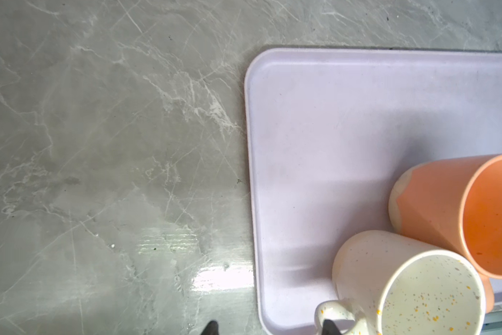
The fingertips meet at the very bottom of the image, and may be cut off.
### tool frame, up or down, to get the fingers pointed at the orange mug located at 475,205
down

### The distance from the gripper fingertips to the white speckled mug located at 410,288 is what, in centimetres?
about 21.1cm

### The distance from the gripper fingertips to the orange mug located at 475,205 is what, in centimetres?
about 25.5cm

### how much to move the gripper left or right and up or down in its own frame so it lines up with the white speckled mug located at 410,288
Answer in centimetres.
right by 14.1cm, down by 10.1cm

